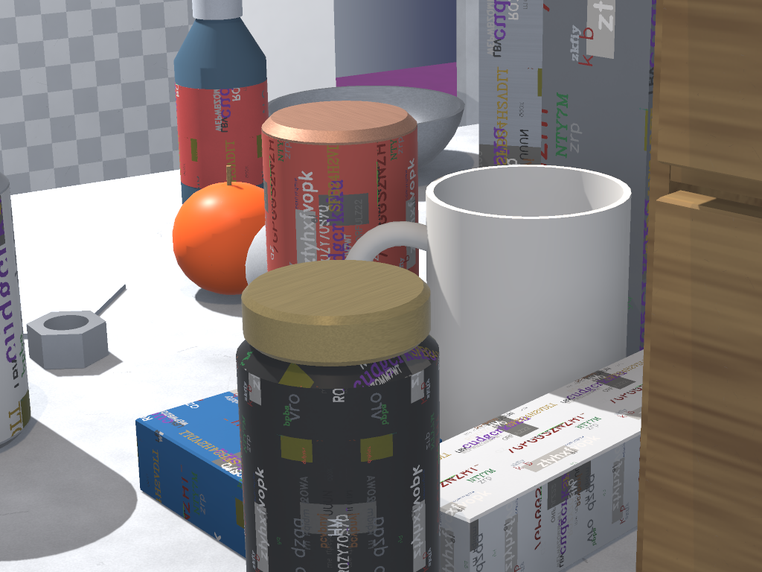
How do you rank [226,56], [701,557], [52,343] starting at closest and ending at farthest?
[701,557]
[52,343]
[226,56]

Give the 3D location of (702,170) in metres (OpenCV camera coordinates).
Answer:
(0.091, -0.033, 0.464)

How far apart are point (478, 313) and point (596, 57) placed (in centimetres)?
13.1

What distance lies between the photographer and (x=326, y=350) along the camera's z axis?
0.454 metres

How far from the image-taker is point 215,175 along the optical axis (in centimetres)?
98.5

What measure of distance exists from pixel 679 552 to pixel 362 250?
0.205 meters

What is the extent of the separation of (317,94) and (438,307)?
19.47 inches

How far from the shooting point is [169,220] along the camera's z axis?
981 millimetres

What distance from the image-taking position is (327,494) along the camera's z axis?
466mm

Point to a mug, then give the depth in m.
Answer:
(518, 282), 0.621 m

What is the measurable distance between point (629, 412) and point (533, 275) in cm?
6.4

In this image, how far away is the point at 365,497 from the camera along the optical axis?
467 mm

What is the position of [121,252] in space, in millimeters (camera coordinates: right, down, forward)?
(-146, -19, 920)

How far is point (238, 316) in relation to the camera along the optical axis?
814mm

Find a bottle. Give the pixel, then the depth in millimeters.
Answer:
(219, 99), 970 millimeters

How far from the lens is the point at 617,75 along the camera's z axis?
26.70 inches

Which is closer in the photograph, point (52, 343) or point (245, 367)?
point (245, 367)

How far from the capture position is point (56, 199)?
1.028 meters

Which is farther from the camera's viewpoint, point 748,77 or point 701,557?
point 701,557
